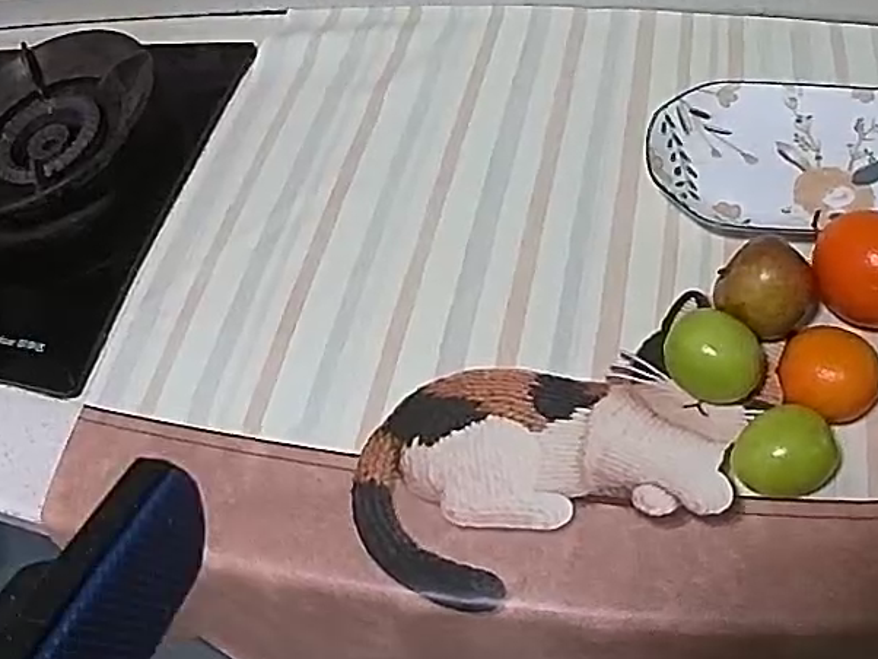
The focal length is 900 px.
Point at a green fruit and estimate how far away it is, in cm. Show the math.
Position in the image: (789, 452)
Edges: (755, 491), (819, 417)
Span in the image = √((819 − 755)² + (491 − 417)²) = 98 px
Physical span ≈ 5.6 cm
Distance = focal length × physical span ÷ span in the image = 900 × 5.6 ÷ 98 = 51.4 cm
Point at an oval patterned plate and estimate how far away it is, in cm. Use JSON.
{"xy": [748, 156], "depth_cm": 68.9}
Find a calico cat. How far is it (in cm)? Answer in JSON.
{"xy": [498, 446], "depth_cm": 54.1}
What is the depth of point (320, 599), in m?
0.487
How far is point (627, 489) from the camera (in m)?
0.517
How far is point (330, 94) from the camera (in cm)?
78.0
